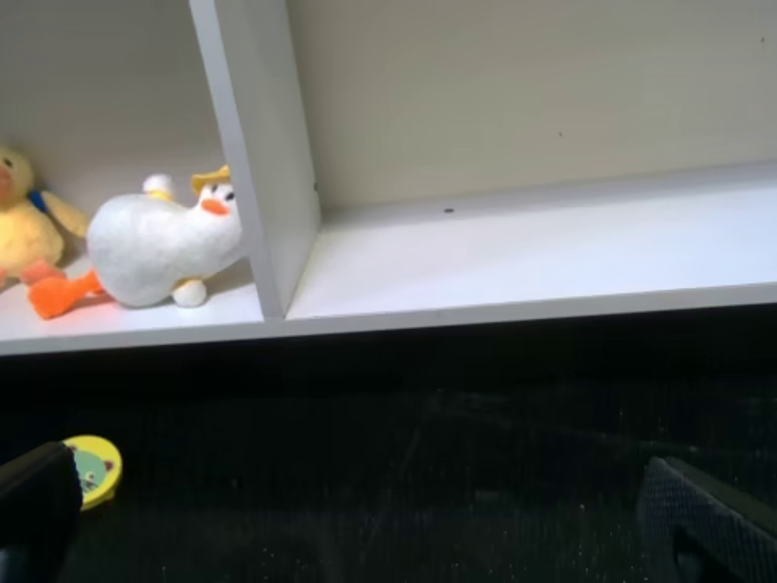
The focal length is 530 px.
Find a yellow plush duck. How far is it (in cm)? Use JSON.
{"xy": [12, 224], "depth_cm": 42.6}
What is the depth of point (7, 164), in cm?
42.4
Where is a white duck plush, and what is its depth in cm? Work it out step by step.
Pixel: (162, 243)
Edge pixels: (127, 195), (140, 306)
Apparent span = sqrt((140 - 127)^2 + (306 - 195)^2) = 112 px
Actual span: about 7.5 cm
Depth = focal length * actual span / apparent span = 530 * 7.5 / 112 = 35.5 cm
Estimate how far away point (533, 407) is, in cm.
35.0
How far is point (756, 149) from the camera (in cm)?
44.3
